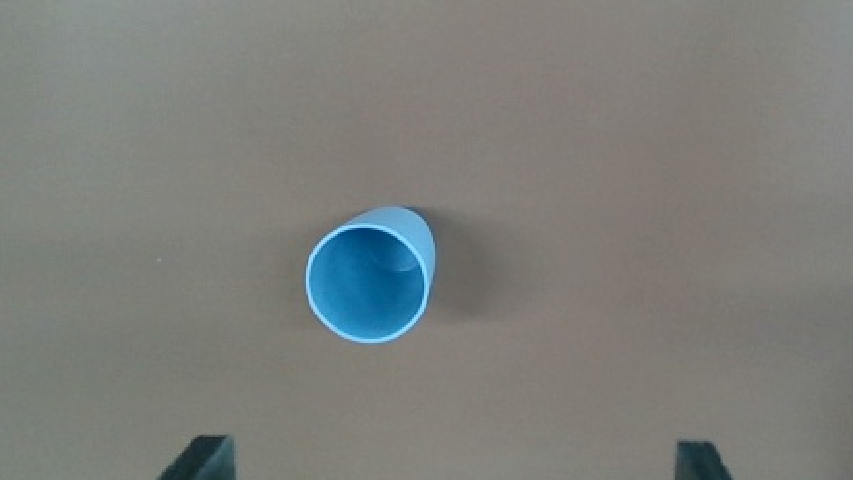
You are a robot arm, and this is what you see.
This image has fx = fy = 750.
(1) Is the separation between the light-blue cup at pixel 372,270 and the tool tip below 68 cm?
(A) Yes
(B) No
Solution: A
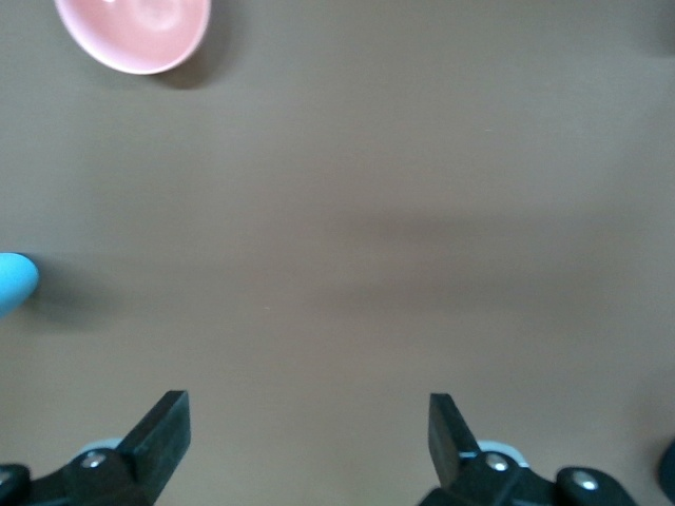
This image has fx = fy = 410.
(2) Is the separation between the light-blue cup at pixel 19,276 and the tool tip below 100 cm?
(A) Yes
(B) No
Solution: A
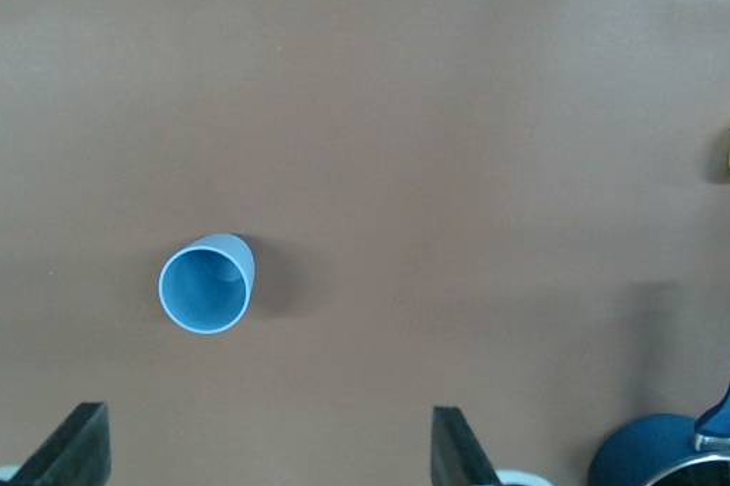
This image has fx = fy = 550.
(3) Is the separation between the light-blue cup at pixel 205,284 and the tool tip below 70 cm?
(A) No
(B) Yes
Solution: B
